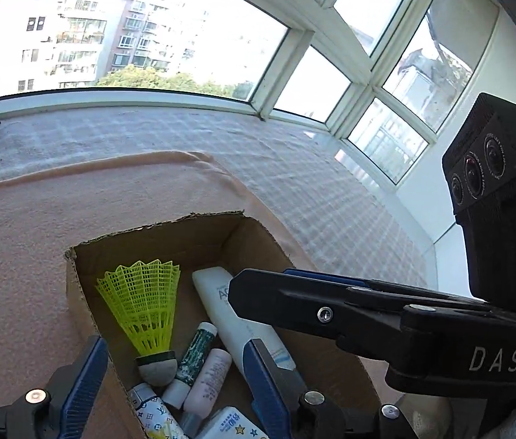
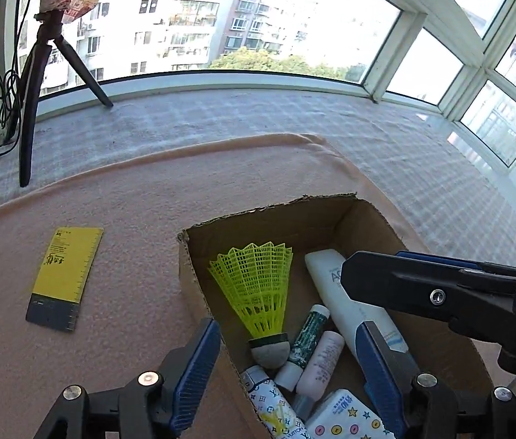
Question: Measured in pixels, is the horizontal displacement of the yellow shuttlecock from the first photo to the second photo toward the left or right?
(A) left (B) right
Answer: (B) right

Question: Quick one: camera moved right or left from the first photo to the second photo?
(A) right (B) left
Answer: (B) left

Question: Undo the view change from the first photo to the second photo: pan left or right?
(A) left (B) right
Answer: (B) right

